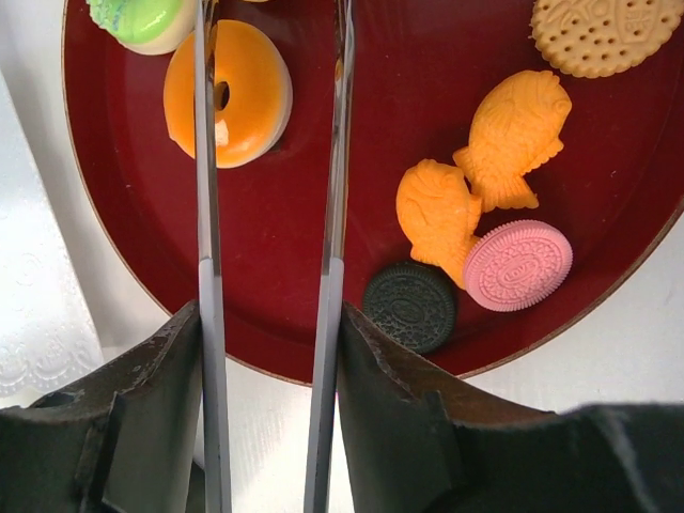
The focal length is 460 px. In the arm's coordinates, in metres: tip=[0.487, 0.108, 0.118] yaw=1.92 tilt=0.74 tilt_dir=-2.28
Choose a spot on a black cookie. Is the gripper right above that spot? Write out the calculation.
Black cookie: at (409, 294)
Spot straight below the gripper: (355, 241)
Gap right in the picture ≈ 0.031 m
Gap up in the picture ≈ -0.021 m
Picture right, in the arm's axes = (cos(yaw), sin(yaw)) = (cos(1.92), sin(1.92)) = (-0.342, 0.940)
Picture up, in the arm's axes = (-sin(yaw), cos(yaw)) = (-0.940, -0.342)
Move = gap right × picture right + gap up × picture up = 0.031 × (-0.342, 0.940) + (-0.021) × (-0.940, -0.342) = (0.009, 0.036) m
New position = tip + move = (0.487, 0.108) + (0.009, 0.036) = (0.496, 0.144) m
Length of the move = √(0.009² + 0.036²) = 0.037 m
Lined up (within 0.02 m)? 0.037 ≥ 0.02, so no
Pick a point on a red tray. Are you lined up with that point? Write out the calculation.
Red tray: at (440, 47)
Spot straight below the gripper: (355, 241)
Gap right in the picture ≈ 0.035 m
Gap up in the picture ≈ 0.093 m
Picture right, in the arm's axes = (cos(yaw), sin(yaw)) = (cos(1.92), sin(1.92)) = (-0.342, 0.940)
Picture up, in the arm's axes = (-sin(yaw), cos(yaw)) = (-0.940, -0.342)
Move = gap right × picture right + gap up × picture up = 0.035 × (-0.342, 0.940) + 0.093 × (-0.940, -0.342) = (-0.099, 0.001) m
New position = tip + move = (0.487, 0.108) + (-0.099, 0.001) = (0.388, 0.109) m
Length of the move = √((-0.099)² + 0.001²) = 0.099 m
Lined up (within 0.02 m)? 0.099 ≥ 0.02, so no
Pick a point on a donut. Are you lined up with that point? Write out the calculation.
Donut: at (251, 82)
Spot straight below the gripper: (355, 241)
Gap right in the picture ≈ -0.042 m
Gap up in the picture ≈ 0.077 m
Picture right, in the arm's axes = (cos(yaw), sin(yaw)) = (cos(1.92), sin(1.92)) = (-0.342, 0.940)
Picture up, in the arm's axes = (-sin(yaw), cos(yaw)) = (-0.940, -0.342)
Move = gap right × picture right + gap up × picture up = -0.042 × (-0.342, 0.940) + 0.077 × (-0.940, -0.342) = (-0.058, -0.066) m
New position = tip + move = (0.487, 0.108) + (-0.058, -0.066) = (0.429, 0.042) m
Length of the move = √((-0.058)² + (-0.066)²) = 0.088 m
Lined up (within 0.02 m)? 0.088 ≥ 0.02, so no
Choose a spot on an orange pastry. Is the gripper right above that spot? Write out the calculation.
Orange pastry: at (526, 107)
Spot straight below the gripper: (355, 241)
Gap right in the picture ≈ 0.072 m
Gap up in the picture ≈ 0.065 m
Picture right, in the arm's axes = (cos(yaw), sin(yaw)) = (cos(1.92), sin(1.92)) = (-0.342, 0.940)
Picture up, in the arm's axes = (-sin(yaw), cos(yaw)) = (-0.940, -0.342)
Move = gap right × picture right + gap up × picture up = 0.072 × (-0.342, 0.940) + 0.065 × (-0.940, -0.342) = (-0.086, 0.045) m
New position = tip + move = (0.487, 0.108) + (-0.086, 0.045) = (0.401, 0.153) m
Length of the move = √((-0.086)² + 0.045²) = 0.097 m
Lined up (within 0.02 m)? 0.097 ≥ 0.02, so no
